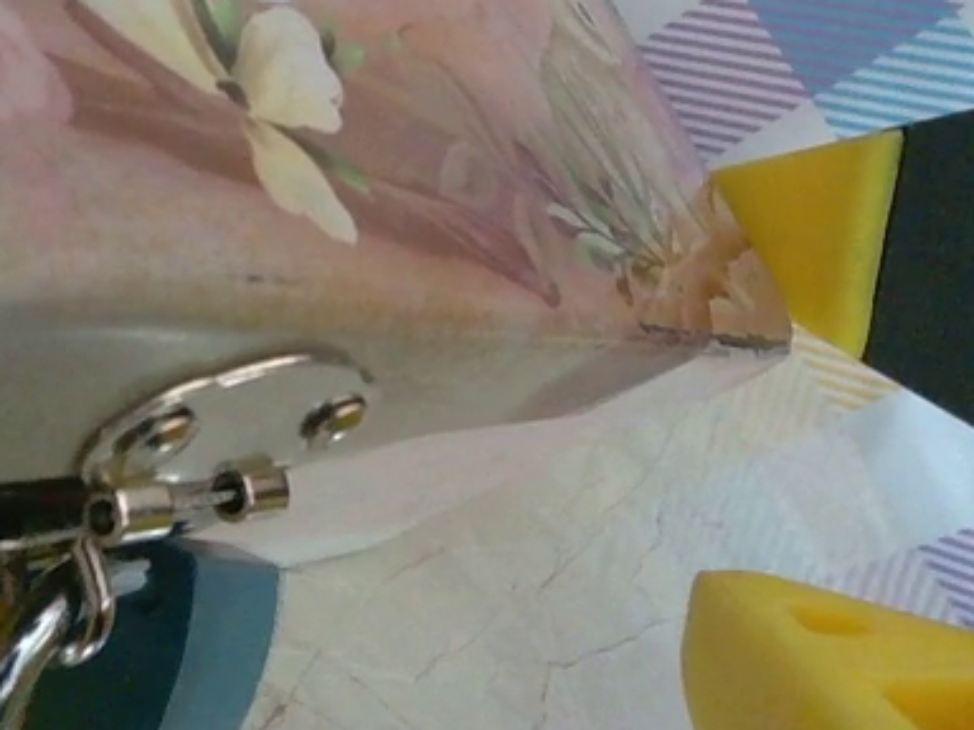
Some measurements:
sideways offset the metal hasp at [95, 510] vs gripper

Left 0.020 m.

